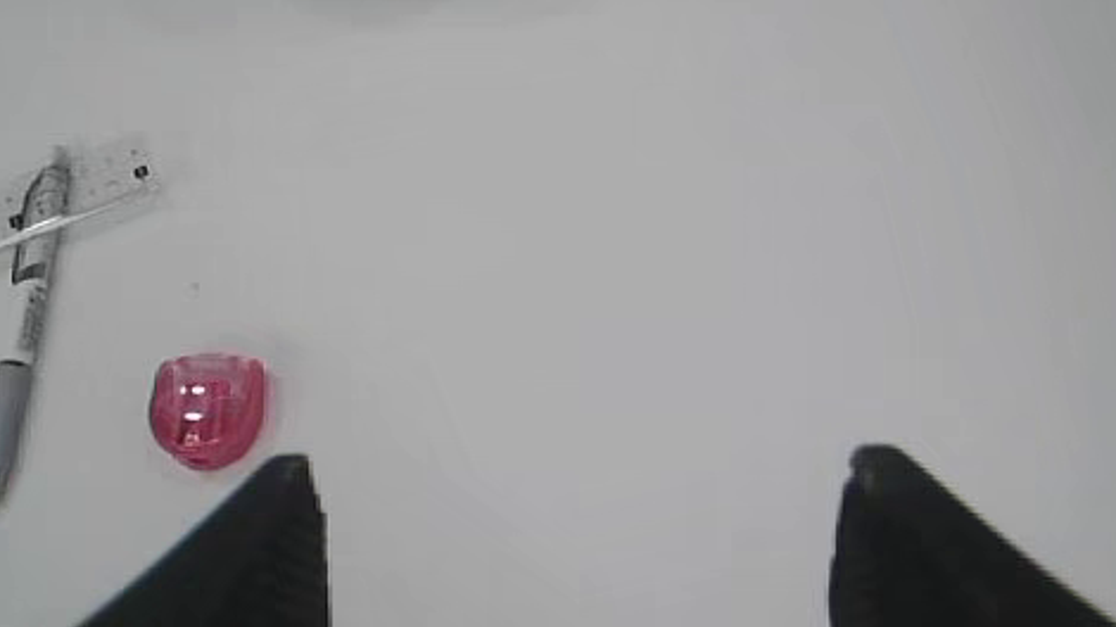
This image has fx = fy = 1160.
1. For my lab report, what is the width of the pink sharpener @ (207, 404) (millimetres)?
The pink sharpener @ (207, 404) has a width of 38 mm.
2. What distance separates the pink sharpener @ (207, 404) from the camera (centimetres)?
The pink sharpener @ (207, 404) lies at roughly 41.3 cm from the camera.
